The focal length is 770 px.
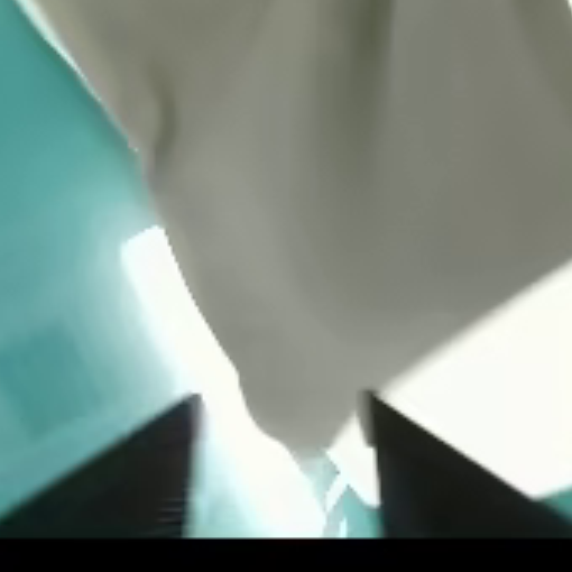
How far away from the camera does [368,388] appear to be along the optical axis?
0.391 metres

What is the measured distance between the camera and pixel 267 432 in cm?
40.8

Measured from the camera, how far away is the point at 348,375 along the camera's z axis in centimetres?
39.3

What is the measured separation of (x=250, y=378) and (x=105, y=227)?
109 millimetres

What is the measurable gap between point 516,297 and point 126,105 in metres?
0.210

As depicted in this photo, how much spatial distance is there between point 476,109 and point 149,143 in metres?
0.156

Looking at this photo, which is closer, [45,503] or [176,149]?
[45,503]

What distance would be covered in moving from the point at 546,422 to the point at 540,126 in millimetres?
141

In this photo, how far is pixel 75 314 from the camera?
408mm

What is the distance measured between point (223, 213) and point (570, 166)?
0.530ft

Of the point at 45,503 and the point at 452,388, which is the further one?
the point at 452,388

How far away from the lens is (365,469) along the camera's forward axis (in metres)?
0.401

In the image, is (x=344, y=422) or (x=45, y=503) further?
(x=344, y=422)

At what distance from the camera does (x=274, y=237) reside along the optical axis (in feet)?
1.272

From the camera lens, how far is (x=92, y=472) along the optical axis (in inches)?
4.85

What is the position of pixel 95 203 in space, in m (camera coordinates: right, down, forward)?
(-0.097, -0.042, 0.391)

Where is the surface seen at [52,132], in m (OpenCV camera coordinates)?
(-0.119, -0.078, 0.389)

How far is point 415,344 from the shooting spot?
0.382 m

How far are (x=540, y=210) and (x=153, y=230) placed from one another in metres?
0.186

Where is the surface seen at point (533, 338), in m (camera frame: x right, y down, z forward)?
(0.117, 0.025, 0.373)

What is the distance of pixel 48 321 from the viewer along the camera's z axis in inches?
16.20
